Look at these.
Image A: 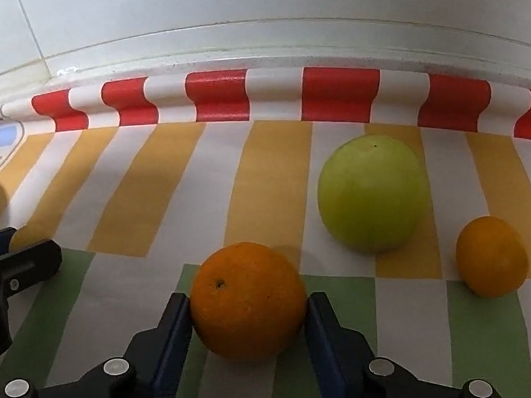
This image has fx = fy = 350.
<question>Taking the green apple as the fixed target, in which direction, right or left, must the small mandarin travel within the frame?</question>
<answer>left</answer>
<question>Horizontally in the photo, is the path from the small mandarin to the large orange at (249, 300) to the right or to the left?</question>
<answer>left</answer>
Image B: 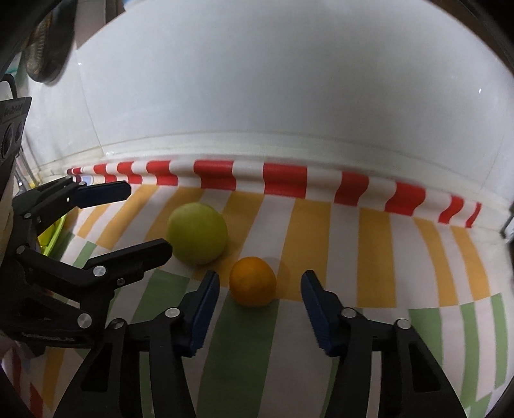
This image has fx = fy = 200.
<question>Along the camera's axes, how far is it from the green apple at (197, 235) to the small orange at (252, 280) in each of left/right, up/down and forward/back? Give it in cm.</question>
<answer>right 3.9 centimetres, then down 2.6 centimetres, then back 1.6 centimetres</answer>
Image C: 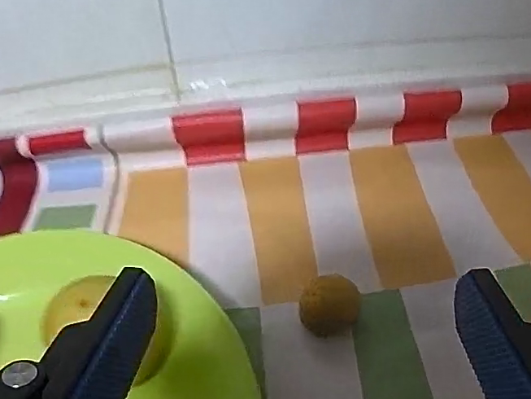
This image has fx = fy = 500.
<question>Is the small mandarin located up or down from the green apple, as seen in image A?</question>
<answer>down</answer>
